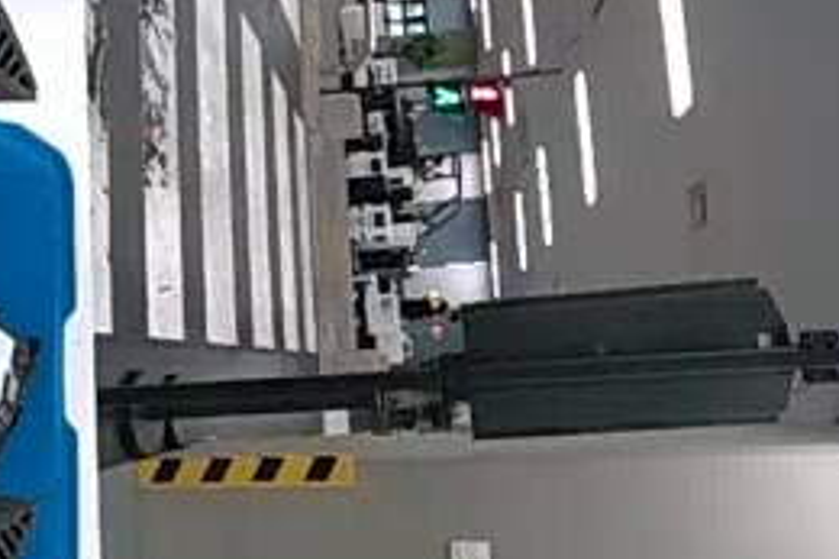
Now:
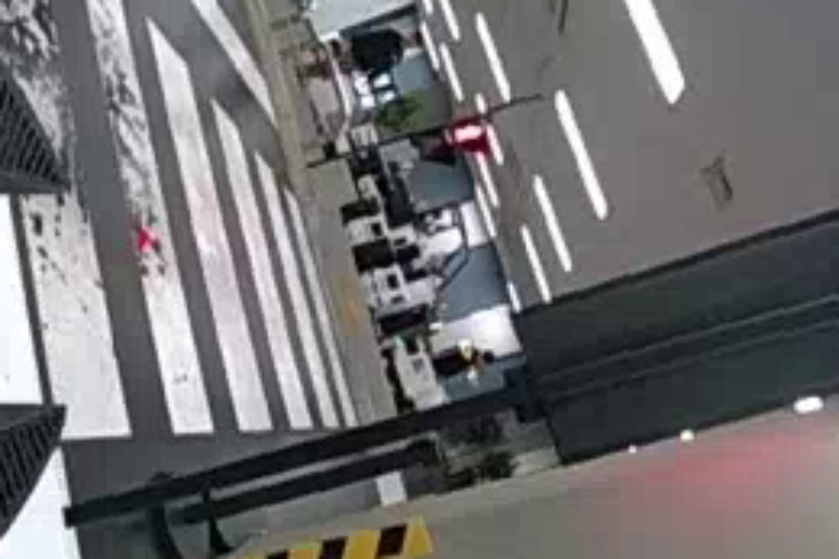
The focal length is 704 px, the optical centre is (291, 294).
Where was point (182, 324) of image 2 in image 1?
[173, 238]
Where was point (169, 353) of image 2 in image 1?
[157, 264]
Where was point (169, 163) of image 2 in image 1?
[188, 76]
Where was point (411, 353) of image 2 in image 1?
[382, 292]
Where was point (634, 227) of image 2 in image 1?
[617, 221]
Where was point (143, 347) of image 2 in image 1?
[135, 256]
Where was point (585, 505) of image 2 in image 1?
[491, 471]
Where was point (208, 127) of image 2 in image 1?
[231, 41]
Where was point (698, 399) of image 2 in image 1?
[598, 409]
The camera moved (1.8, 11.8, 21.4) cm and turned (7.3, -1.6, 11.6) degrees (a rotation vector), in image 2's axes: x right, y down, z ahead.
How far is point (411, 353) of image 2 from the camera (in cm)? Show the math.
Same point in image 1: (382, 292)
Lens distortion: small
With the camera's turn undone = (382, 292) rotated by (-7.3, 1.6, -11.6) degrees = (409, 361)
Shift in y = 361 - 353 = 8 px, too small to triangulate
Estimated depth: about 954.2 cm
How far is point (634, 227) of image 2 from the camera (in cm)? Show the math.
Same point in image 1: (617, 221)
Lens distortion: small
With the camera's turn undone = (617, 221) rotated by (-7.3, 1.6, -11.6) degrees = (625, 244)
Shift in y = 244 - 227 = 17 px
Pixels from centre = 244 - 294 = -50 px
Depth = (focal length * move down - pixels from centre * move ahead) / shift = (704 * 11.8 - (-50) * 21.4) / 17 = (8307.2 - (-1070)) / 17 = 9377.2 / 17 = 551.6 cm
